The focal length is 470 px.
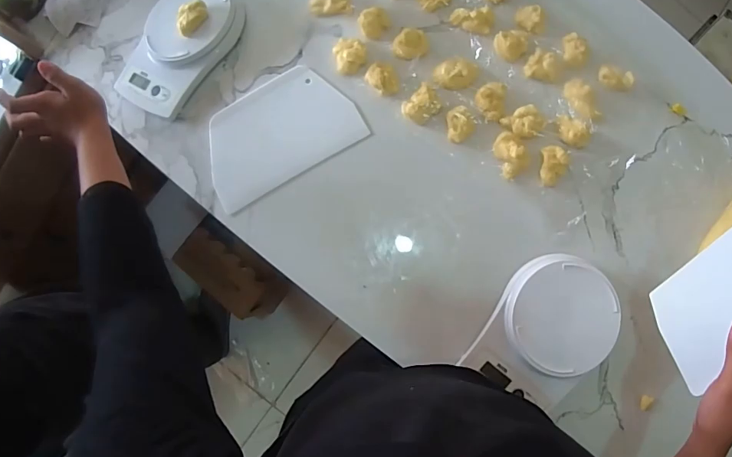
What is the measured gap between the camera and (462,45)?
1.747 feet

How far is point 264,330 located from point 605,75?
3.826 feet

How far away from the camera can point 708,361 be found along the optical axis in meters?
0.33

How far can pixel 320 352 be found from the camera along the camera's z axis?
53.21 inches

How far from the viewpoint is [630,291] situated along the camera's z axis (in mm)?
490

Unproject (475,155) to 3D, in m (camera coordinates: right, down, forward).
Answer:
(0.123, -0.085, 0.526)

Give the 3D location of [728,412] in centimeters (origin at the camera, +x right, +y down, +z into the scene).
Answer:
(27.7, 13.3, 26.2)

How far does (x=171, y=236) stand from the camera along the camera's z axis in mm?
1149

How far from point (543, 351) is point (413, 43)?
38.0 cm

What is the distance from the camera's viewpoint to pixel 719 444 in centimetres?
26.6

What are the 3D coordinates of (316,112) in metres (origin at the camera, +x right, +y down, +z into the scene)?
(-0.060, -0.138, 0.551)

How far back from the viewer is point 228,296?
115.2cm

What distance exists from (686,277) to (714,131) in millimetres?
284

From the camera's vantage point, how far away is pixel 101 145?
0.43m

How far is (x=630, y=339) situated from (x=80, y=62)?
860 millimetres

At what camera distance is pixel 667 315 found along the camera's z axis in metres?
0.40

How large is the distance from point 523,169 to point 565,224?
8.0cm

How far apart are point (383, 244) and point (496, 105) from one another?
8.19 inches
